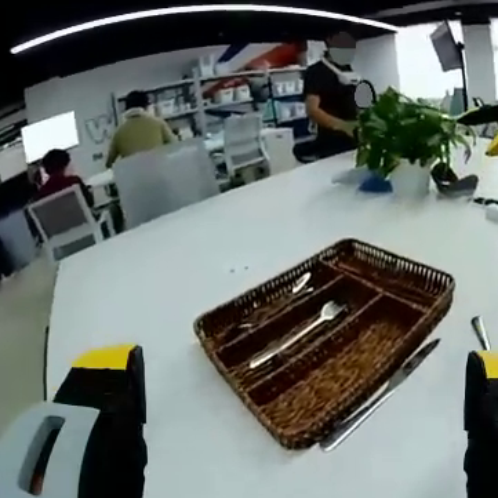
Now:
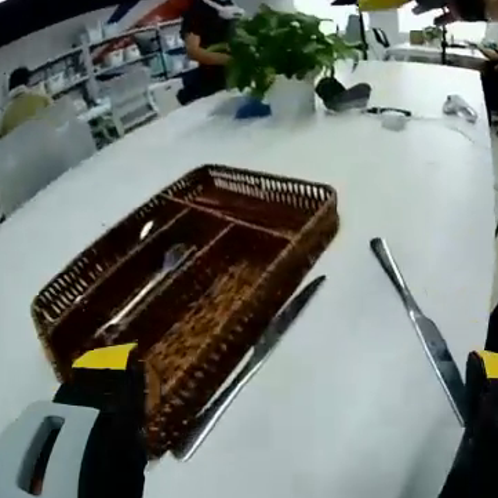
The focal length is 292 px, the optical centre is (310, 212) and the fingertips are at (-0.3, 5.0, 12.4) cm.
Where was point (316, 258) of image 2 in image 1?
[435, 326]
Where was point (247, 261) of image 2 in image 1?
[386, 322]
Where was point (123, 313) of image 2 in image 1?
[285, 346]
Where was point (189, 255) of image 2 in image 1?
[345, 312]
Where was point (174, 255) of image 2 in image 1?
[330, 309]
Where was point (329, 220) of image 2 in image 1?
[447, 299]
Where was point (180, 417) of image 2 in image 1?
[331, 422]
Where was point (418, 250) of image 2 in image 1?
out of view
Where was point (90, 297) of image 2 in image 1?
[259, 330]
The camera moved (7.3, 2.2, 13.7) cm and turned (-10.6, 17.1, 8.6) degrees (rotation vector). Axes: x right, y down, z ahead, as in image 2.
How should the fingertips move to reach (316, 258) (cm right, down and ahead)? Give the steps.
Same point in image 1: (435, 326)
Lens distortion: too large to triangulate
Depth by eye ≈ 31.5 cm
Right of the camera = (x - centre x) × depth / focal length = (316 - 310) × 31.5 / 292 = 0.6 cm
Down from the camera = (y - centre y) × depth / focal length = (258 - 212) × 31.5 / 292 = 5.0 cm
From the fingertips = (right, down, depth) - fingertips = (0.6, 5.0, 31.5) - (-0.3, 5.0, 12.4) = (0.9, 0.0, 19.1) cm
Between the fingers? no
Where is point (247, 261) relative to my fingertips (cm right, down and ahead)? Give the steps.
Same point in image 1: (386, 322)
Lens distortion: too large to triangulate
Depth by eye ≈ 32.2 cm
Right of the camera ≈ -7.1 cm
Down from the camera ≈ 5.5 cm
From the fingertips = (right, down, depth) - fingertips = (-7.1, 5.5, 32.2) - (-0.3, 5.0, 12.4) = (-6.8, 0.5, 19.8) cm
Between the fingers? no
